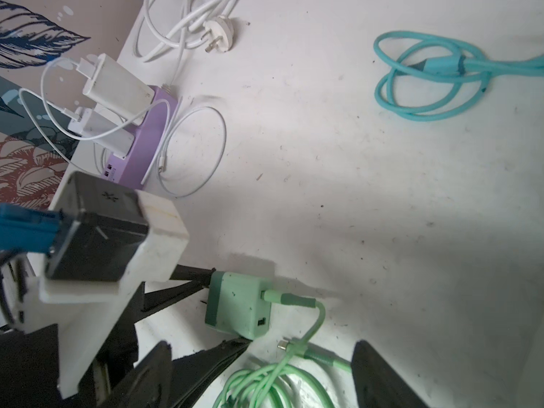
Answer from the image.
If this photo were flipped upside down, would the charger near (239, 307) appear above the coil near (266, 391)? Answer: no
If you rotated this photo by 180 degrees, would the charger near (239, 307) be the lower of the two, compared with the coil near (266, 391)? Answer: yes
